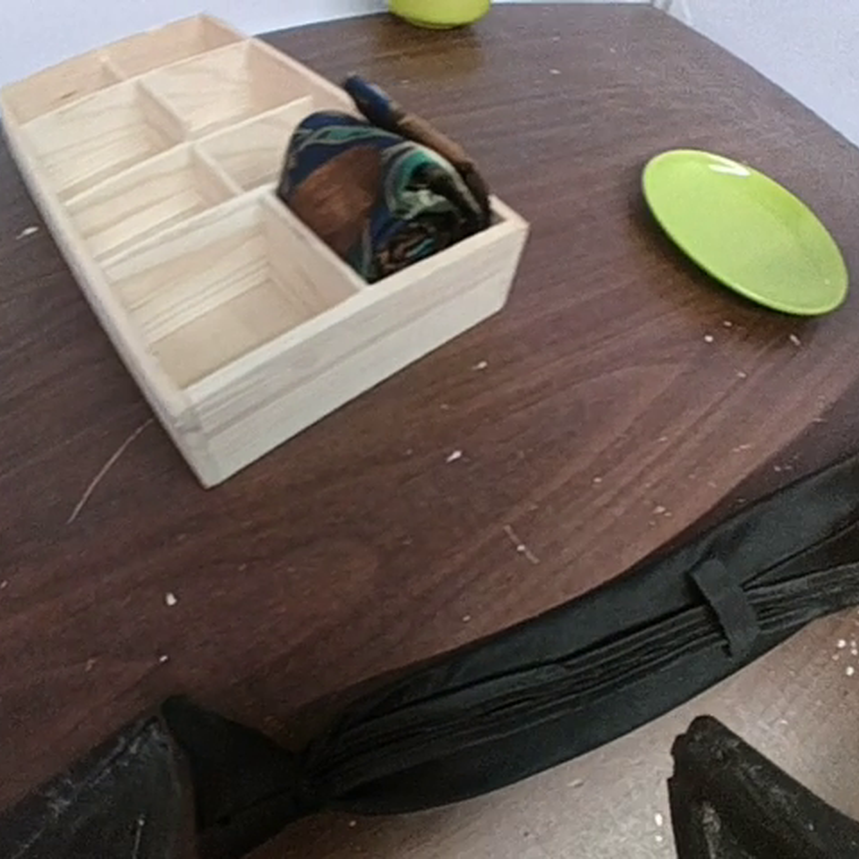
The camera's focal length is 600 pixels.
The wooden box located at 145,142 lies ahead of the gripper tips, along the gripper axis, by 29.6 centimetres.
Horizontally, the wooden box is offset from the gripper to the left.
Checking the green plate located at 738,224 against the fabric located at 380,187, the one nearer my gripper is the fabric.
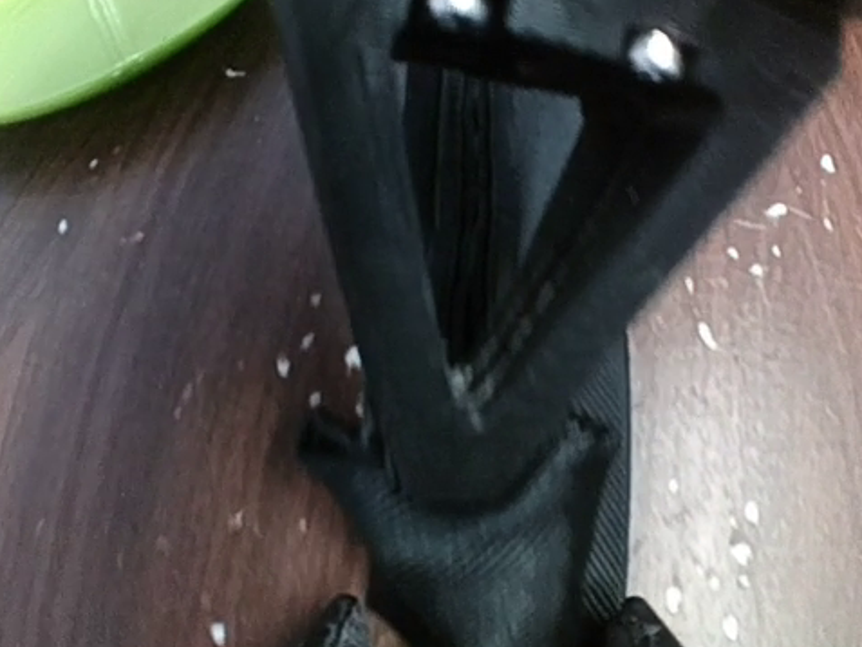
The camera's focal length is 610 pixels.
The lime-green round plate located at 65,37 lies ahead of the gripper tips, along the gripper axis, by 13.2 centimetres.
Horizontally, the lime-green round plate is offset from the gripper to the left.
